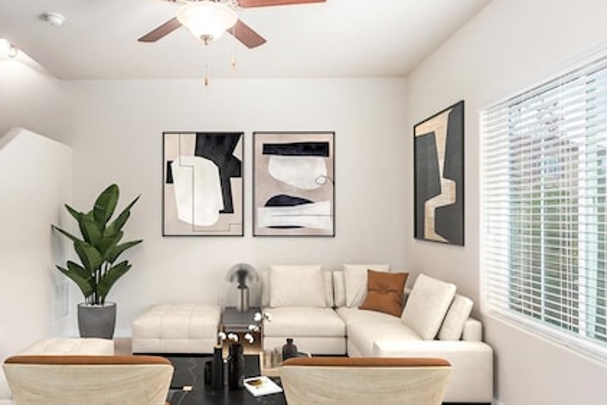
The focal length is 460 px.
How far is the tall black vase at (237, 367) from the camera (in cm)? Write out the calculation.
Opposite edges: (236, 343), (236, 390)
True size ≈ 30.1 cm
Size in pixels = 390 − 343 = 47 px
Depth = focal length × true size / size in pixels = 460 × 30.1 / 47 = 294.6 cm
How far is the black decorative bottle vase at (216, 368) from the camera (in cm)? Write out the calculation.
Opposite edges: (218, 346), (217, 390)
True size ≈ 28.1 cm
Size in pixels = √((218 − 217)² + (390 − 346)²) = 44 px
Depth = focal length × true size / size in pixels = 460 × 28.1 / 44 = 293.8 cm
